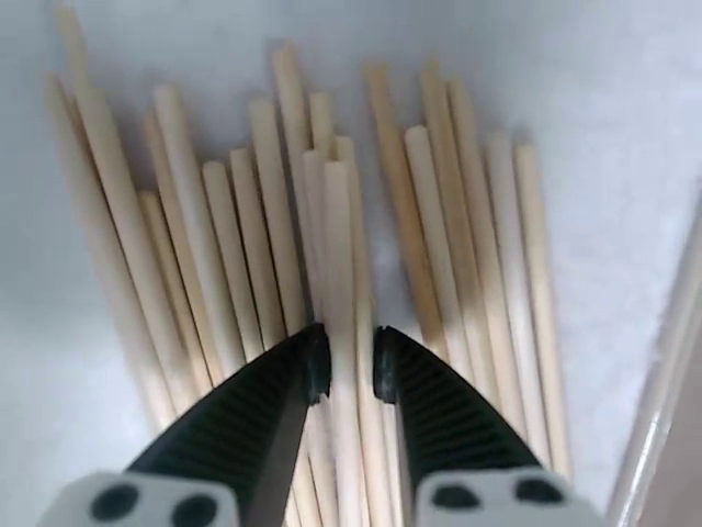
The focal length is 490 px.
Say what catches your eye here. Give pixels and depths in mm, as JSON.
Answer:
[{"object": "chopsticks", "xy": [268, 197], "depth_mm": 124}]

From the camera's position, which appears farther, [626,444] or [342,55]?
[626,444]

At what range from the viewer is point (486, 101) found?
4.86 inches

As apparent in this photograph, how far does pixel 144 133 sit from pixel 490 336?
10.4cm

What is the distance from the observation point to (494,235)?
0.133 meters

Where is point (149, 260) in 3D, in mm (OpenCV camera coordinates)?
(-52, -1, 122)

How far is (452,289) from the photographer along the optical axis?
0.440ft

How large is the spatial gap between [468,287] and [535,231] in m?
0.023

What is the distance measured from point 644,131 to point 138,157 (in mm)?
128

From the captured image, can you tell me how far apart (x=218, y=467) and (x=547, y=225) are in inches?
3.96

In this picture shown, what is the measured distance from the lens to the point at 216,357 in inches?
5.24

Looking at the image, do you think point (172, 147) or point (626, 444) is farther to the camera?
point (626, 444)

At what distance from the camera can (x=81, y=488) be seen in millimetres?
75

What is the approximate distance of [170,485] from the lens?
0.077 m

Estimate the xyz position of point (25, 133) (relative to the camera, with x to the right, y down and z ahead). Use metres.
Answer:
(-0.077, -0.030, 0.114)

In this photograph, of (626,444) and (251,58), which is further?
(626,444)

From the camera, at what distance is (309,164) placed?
0.120 m

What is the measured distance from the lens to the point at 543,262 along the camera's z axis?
0.442 ft
